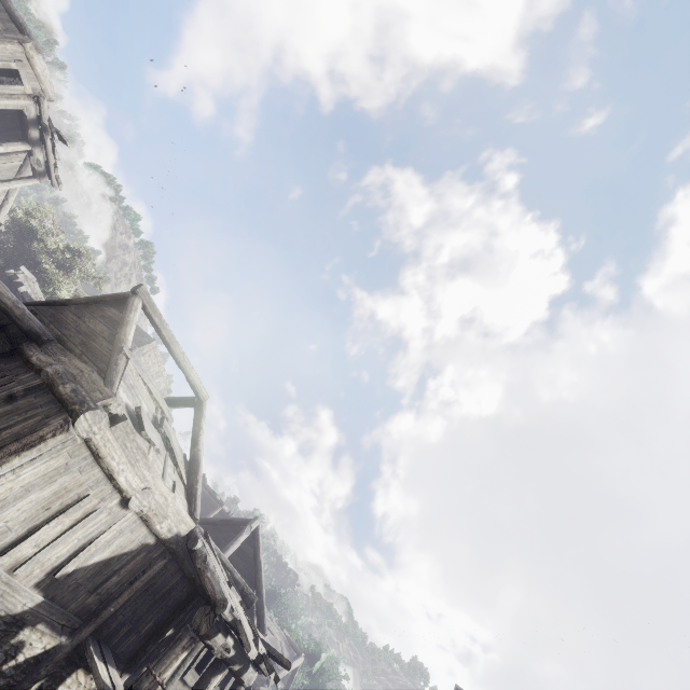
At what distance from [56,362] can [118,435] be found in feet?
9.25

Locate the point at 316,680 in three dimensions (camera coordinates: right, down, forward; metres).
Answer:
(-2.89, 34.01, 34.94)

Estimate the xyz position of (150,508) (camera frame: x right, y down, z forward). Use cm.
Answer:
(-476, 399, 844)

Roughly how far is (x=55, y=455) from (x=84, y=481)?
1109 millimetres

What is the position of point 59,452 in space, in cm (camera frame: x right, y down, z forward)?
(-529, 199, 639)

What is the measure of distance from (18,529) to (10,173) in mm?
21571

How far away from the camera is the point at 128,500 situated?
7.95 m

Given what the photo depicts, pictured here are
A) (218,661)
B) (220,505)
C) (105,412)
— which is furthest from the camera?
(220,505)

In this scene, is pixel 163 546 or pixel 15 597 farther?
pixel 163 546

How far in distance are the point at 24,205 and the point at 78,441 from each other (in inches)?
1234

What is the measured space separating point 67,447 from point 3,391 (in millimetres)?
2613

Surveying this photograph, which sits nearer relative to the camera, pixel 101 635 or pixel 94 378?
pixel 94 378

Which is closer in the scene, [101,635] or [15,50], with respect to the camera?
[101,635]

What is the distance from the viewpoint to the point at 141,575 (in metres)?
8.84

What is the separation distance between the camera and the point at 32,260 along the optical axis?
25719 mm

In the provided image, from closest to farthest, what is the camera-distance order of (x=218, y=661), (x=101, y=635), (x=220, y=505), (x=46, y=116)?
(x=101, y=635) < (x=218, y=661) < (x=46, y=116) < (x=220, y=505)

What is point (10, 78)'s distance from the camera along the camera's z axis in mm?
13773

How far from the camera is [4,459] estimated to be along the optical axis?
19.1ft

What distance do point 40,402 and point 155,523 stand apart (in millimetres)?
3940

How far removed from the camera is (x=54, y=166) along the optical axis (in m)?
17.1

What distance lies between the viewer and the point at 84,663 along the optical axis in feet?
27.2

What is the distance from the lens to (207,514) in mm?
34656

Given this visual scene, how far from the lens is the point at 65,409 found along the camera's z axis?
697 centimetres
